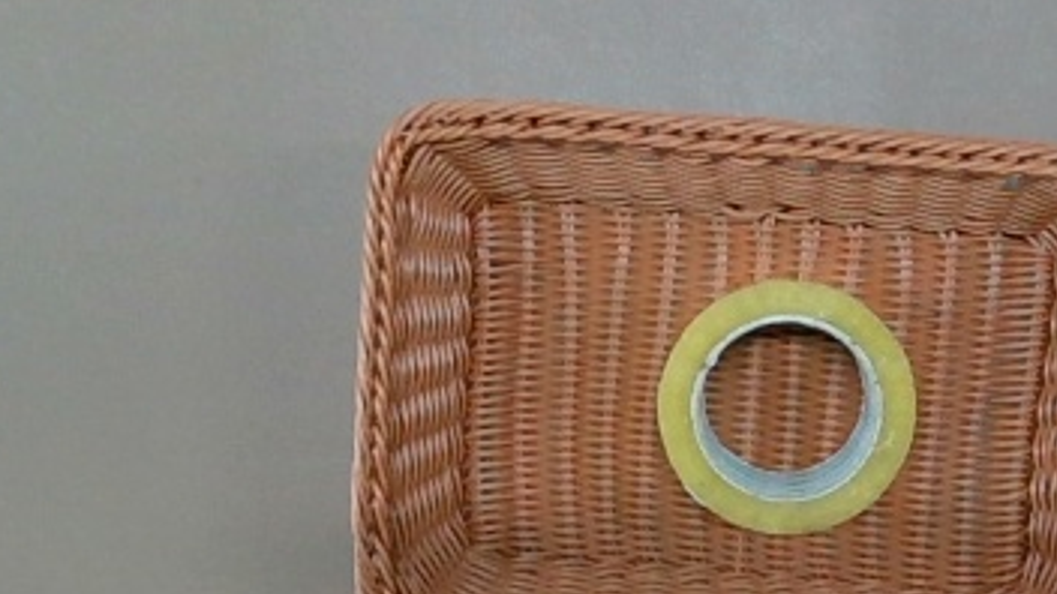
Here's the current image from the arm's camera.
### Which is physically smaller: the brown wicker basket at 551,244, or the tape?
the tape

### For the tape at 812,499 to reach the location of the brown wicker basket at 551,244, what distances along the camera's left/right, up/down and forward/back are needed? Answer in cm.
left: 11.9 cm, then up: 11.6 cm, then forward: 4.3 cm

